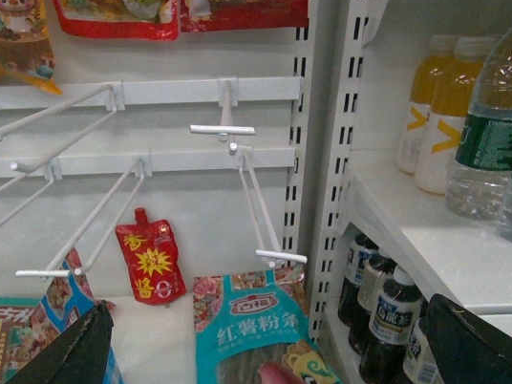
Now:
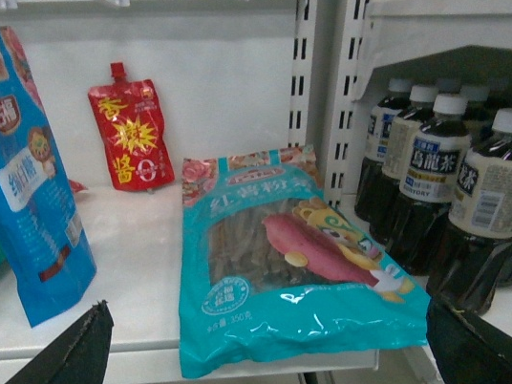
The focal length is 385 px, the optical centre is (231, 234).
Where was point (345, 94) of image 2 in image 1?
[329, 225]
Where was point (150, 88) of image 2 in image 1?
[166, 226]
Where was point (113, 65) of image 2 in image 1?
[136, 211]
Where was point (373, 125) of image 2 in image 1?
[352, 256]
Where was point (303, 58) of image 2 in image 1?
[293, 199]
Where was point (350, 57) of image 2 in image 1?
[332, 199]
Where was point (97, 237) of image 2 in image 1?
[127, 363]
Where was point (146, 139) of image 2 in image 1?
[163, 265]
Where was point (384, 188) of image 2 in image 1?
[359, 313]
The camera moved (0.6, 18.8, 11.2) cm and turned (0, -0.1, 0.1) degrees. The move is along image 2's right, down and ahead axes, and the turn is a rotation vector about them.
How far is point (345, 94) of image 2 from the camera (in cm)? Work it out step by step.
Same point in image 1: (329, 225)
Lens distortion: small
Corrected for the turn = (329, 225) rotated by (0, 0.1, -0.1) degrees = (330, 225)
Shift in y = 225 - 94 = 131 px
Pixels from centre = 225 - 234 = -9 px
Depth = (focal length × move down - pixels from centre × move ahead) / shift = (385 × 18.8 - (-9) × 11.2) / 131 = (7238 - (-100.8)) / 131 = 7338.8 / 131 = 56.0 cm
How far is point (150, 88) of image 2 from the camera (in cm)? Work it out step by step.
Same point in image 1: (166, 226)
Lens distortion: small
Corrected for the turn = (166, 226) rotated by (0, 0.1, -0.1) degrees = (167, 226)
Shift in y = 226 - 88 = 138 px
Pixels from centre = 226 - 234 = -8 px
Depth = (focal length × move down - pixels from centre × move ahead) / shift = (385 × 18.8 - (-8) × 11.2) / 138 = (7238 - (-89.6)) / 138 = 7327.6 / 138 = 53.1 cm
